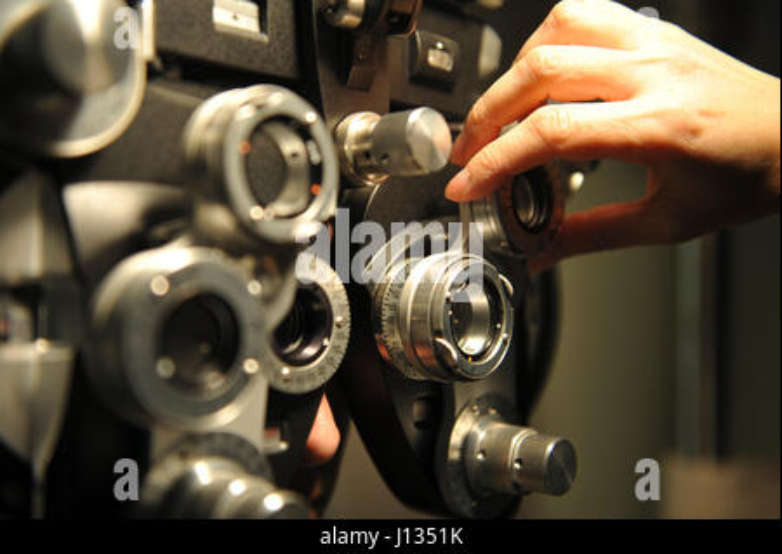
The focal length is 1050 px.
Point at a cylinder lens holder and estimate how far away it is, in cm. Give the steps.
Pixel: (176, 337)
Edge pixels: (169, 426), (185, 249)
Span in pixels = √((185 − 169)² + (426 − 249)²) = 178 px
Physical span ≈ 4.6 cm
Distance from the camera = focal length × physical span ÷ span in pixels = 1050 × 4.6 ÷ 178 = 27.1 cm
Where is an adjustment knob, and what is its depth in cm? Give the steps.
Pixel: (216, 483)
Edge pixels: (148, 476), (303, 497)
Span in pixels = √((303 − 148)² + (497 − 476)²) = 156 px
Physical span ≈ 4.2 cm
Distance from the camera = focal length × physical span ÷ span in pixels = 1050 × 4.2 ÷ 156 = 28.3 cm
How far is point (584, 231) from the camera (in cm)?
43.1
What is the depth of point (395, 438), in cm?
36.5
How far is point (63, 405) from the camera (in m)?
0.280
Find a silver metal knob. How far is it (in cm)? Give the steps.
Pixel: (393, 145)
Edge pixels: (339, 150), (450, 139)
Span in pixels = √((450 − 339)² + (150 − 139)²) = 112 px
Physical span ≈ 3.5 cm
Distance from the camera = focal length × physical span ÷ span in pixels = 1050 × 3.5 ÷ 112 = 32.8 cm
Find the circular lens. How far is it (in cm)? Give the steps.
Pixel: (198, 342)
Edge pixels: (185, 388), (214, 296)
Span in pixels = √((214 − 185)² + (388 − 296)²) = 96 px
Physical span ≈ 2.6 cm
Distance from the camera = focal length × physical span ÷ span in pixels = 1050 × 2.6 ÷ 96 = 28.4 cm
